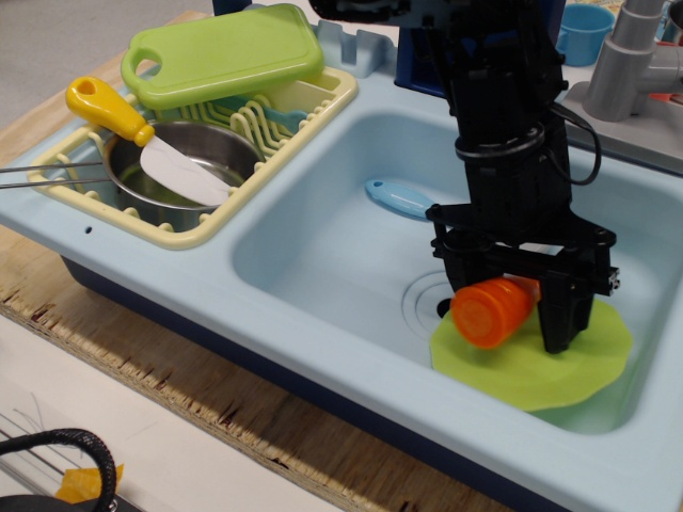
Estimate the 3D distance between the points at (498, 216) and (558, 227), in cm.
2.7
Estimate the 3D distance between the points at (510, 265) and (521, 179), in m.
0.050
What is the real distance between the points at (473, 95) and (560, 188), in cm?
7.1
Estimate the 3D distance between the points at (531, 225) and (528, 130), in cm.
4.5
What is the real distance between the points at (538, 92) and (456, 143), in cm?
4.3
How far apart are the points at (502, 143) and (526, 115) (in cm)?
1.7
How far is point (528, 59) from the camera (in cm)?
26.3
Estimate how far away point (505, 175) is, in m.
0.291
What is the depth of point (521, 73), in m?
0.278
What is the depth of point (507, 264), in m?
0.325
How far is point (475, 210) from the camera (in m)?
0.314
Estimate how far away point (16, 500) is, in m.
0.275
